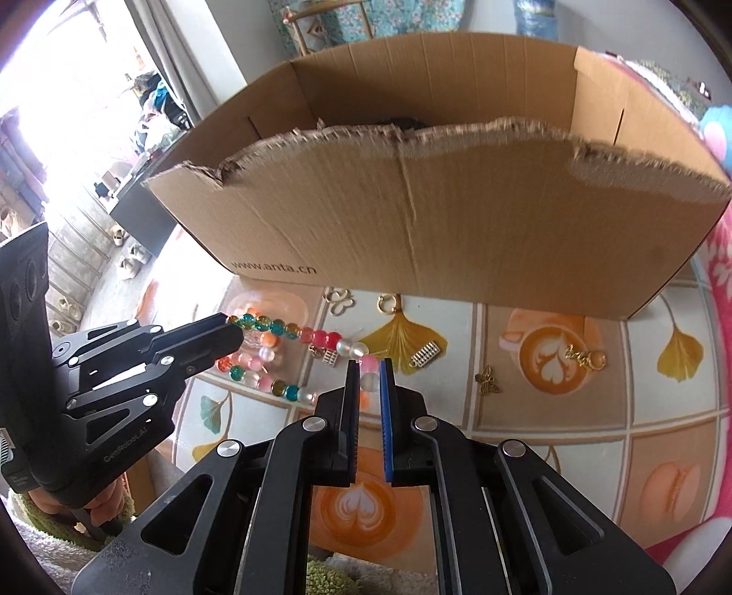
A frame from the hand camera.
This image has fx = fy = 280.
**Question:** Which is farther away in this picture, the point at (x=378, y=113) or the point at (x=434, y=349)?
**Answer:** the point at (x=378, y=113)

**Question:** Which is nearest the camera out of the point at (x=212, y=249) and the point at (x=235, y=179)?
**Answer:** the point at (x=235, y=179)

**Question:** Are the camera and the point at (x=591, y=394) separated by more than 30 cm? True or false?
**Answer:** false

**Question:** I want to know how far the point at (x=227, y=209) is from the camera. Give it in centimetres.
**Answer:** roughly 13.2 cm

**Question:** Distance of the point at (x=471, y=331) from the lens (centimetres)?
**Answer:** roughly 15.6 cm

